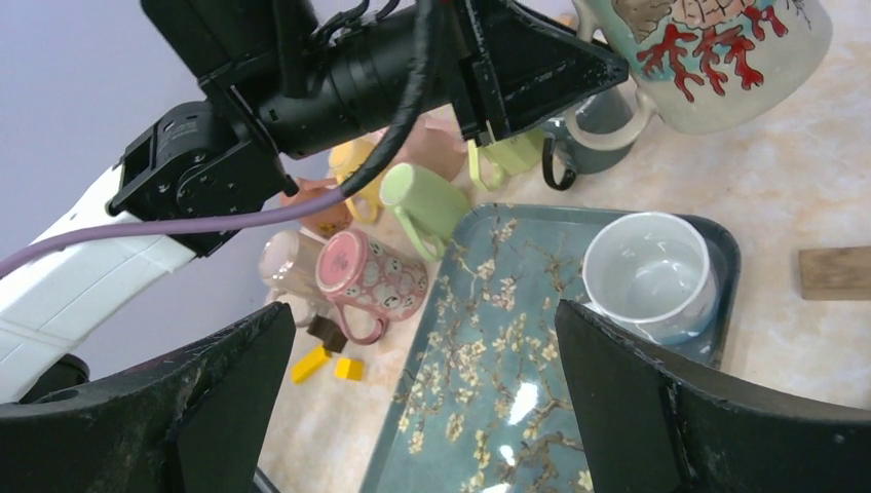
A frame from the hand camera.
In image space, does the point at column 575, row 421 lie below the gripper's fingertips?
Yes.
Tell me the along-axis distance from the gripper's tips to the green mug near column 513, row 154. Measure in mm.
Something like 344 millimeters.
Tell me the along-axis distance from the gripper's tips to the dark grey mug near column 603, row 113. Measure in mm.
Something like 285 millimeters.
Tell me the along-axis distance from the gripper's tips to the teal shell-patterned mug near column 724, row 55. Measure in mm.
Something like 143 millimeters.
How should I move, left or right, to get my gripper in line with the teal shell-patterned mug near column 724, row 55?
For the teal shell-patterned mug near column 724, row 55, it's right.
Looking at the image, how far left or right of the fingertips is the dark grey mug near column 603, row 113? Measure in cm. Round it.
From here, 16 centimeters right.
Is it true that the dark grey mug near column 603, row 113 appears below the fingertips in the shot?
No.
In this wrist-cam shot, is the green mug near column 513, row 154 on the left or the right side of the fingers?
Pretty sure it's right.
